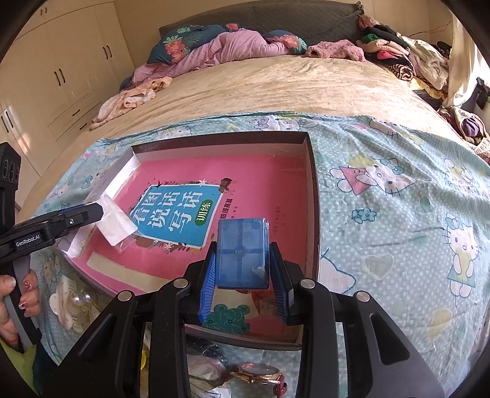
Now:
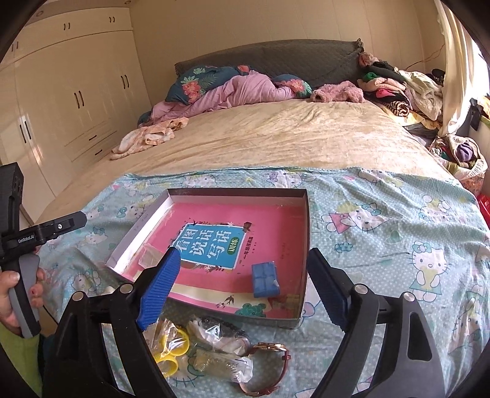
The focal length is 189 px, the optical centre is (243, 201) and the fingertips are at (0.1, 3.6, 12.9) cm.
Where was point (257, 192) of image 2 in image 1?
[241, 137]
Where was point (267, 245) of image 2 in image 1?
[252, 211]
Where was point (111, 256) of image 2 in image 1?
[65, 236]
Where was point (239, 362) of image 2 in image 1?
[210, 395]
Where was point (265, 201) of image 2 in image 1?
[252, 149]
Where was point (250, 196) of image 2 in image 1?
[231, 144]
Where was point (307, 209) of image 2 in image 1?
[310, 158]
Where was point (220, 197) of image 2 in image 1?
[193, 149]
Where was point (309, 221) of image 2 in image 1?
[314, 174]
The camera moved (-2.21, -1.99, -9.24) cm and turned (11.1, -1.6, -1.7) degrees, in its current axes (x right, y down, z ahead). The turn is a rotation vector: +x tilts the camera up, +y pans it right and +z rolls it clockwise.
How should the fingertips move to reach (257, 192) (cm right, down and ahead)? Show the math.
In image 1: (241, 137)
Lens distortion: too large to triangulate
Estimated depth: about 34.9 cm
Right of the camera = (x - centre x) * depth / focal length = (257 - 243) * 34.9 / 189 = 2.6 cm
Down from the camera = (y - centre y) * depth / focal length = (192 - 201) * 34.9 / 189 = -1.7 cm
Offset = (right, down, depth) - fingertips = (2.6, -1.7, 34.9) - (0.1, 3.6, 12.9) = (2.5, -5.3, 22.0) cm
Would closing now pinch that exact spot? no
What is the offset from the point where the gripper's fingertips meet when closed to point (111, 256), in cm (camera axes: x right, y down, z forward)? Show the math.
In image 1: (65, 236)
Lens distortion: too large to triangulate
Estimated depth: about 25.5 cm
Right of the camera: about -22.6 cm
Down from the camera: about 9.5 cm
Offset = (right, down, depth) - fingertips = (-22.6, 9.5, 25.5) - (0.1, 3.6, 12.9) = (-22.7, 5.9, 12.6) cm
Would closing now pinch that exact spot? no
